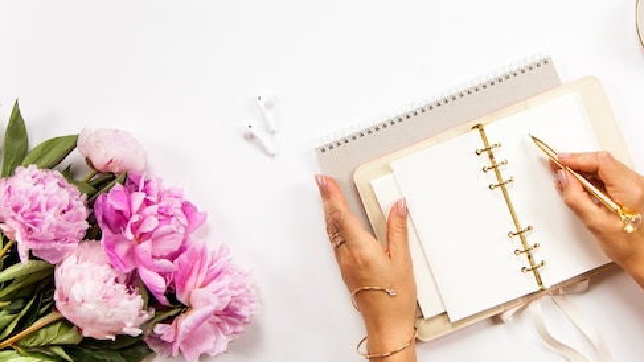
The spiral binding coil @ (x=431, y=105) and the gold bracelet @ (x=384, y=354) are 25 centimeters apart.
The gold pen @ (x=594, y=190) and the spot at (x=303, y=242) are 30 centimeters apart.
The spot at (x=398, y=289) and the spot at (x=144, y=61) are 35 centimeters apart.
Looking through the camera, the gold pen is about 98 centimeters away.
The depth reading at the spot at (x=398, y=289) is 100 centimeters.
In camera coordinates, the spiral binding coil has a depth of 104 centimeters.
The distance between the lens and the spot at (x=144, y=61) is 105 centimeters.
